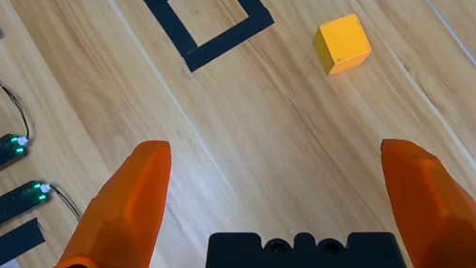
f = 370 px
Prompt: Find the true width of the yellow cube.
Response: Around 4.7 cm

